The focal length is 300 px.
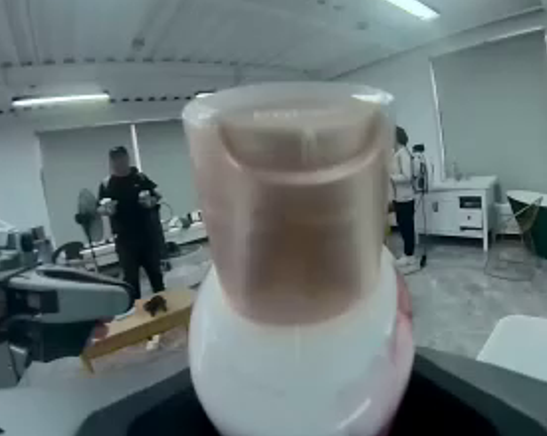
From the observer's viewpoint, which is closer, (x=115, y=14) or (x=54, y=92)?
(x=115, y=14)

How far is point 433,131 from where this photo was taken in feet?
11.935

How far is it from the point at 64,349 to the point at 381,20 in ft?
12.938

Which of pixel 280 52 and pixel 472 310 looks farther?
pixel 280 52

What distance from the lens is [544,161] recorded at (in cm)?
266.3

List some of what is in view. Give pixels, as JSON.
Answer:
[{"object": "bottle", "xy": [290, 298]}]

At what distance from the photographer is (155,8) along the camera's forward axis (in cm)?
225.8

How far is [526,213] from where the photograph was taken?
2192 mm

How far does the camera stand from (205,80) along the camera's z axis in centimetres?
451.8

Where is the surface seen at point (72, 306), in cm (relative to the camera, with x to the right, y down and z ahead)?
(-17.2, 7.6, 23.5)

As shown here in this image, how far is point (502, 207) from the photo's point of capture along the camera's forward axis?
313.9 cm

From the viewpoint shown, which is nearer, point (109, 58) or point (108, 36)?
point (108, 36)

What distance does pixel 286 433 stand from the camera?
0.062 meters

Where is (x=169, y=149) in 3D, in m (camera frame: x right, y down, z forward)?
(-1.973, -1.253, 5.489)

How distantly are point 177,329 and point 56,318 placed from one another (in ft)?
8.663

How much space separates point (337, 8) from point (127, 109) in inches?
155.81

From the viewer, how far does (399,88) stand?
3.844 metres

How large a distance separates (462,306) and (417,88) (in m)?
3.049
